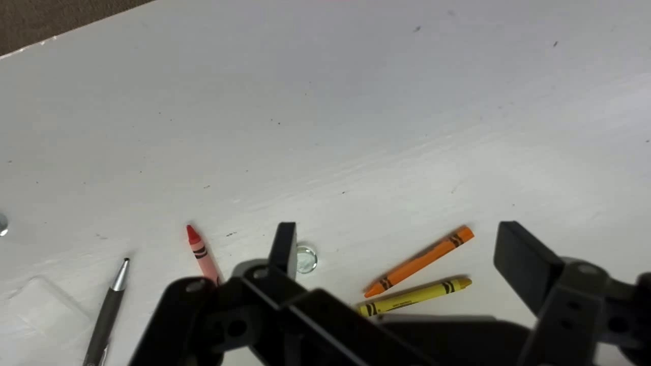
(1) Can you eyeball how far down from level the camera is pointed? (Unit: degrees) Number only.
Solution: 73
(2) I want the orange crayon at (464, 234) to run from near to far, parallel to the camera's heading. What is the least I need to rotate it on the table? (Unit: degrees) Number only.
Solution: 60
